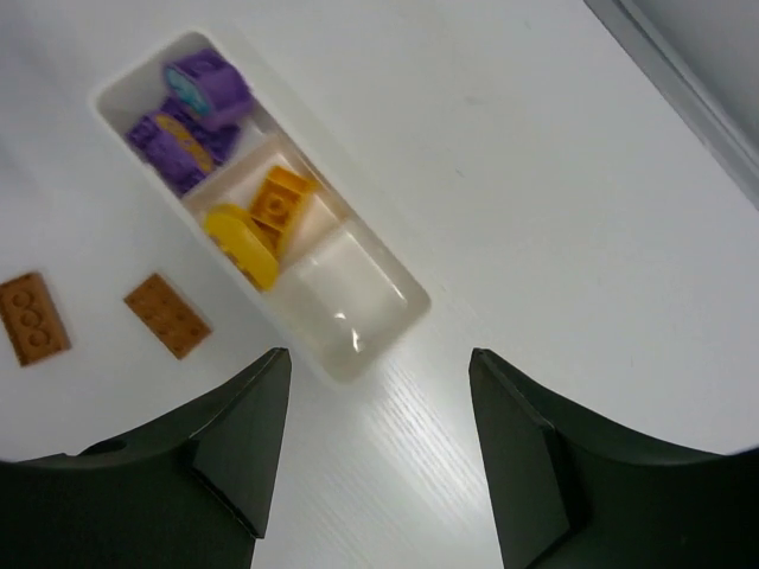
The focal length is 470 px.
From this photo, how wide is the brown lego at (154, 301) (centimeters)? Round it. Approximately 3 centimeters.
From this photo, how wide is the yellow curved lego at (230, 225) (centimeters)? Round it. Approximately 3 centimeters.
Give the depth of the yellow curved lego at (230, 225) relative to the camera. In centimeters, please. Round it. Approximately 29 centimeters.
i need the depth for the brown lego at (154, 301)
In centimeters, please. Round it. Approximately 35 centimeters.
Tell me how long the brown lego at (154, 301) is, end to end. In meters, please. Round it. Approximately 0.06 meters.
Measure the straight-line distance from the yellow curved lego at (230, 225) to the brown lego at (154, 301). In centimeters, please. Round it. Approximately 11 centimeters.
